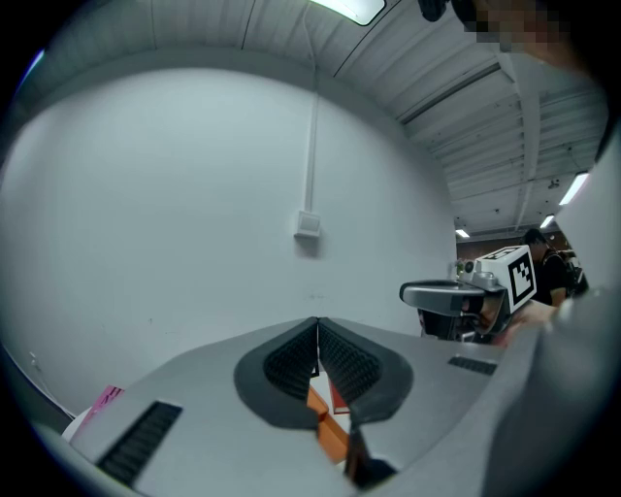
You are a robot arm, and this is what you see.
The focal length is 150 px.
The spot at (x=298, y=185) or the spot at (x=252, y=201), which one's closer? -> The spot at (x=252, y=201) is nearer the lens.
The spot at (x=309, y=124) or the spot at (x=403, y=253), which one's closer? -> The spot at (x=309, y=124) is nearer the lens.
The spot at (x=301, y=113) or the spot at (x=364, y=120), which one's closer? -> The spot at (x=301, y=113) is nearer the lens.
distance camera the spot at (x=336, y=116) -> Approximately 26.9 in.
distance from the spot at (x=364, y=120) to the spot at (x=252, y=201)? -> Close to 38.1 in.
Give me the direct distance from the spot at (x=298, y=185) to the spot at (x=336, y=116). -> Roughly 22.5 in in a straight line.
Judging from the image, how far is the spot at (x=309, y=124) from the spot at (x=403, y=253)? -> Just about 34.7 in.
